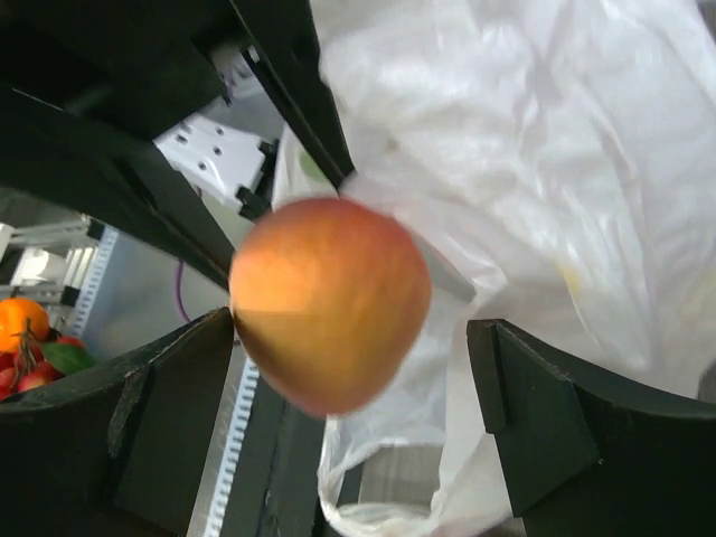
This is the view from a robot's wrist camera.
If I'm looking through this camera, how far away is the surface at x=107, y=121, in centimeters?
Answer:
approx. 14.3 cm
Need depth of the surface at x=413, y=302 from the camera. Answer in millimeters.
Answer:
approx. 150 mm
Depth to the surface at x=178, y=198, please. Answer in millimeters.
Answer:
approx. 160 mm
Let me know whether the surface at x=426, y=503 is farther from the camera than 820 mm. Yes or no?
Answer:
no
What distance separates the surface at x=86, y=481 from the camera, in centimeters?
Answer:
approx. 7.1 cm
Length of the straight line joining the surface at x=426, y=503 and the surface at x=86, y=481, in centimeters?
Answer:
approx. 35.8 cm
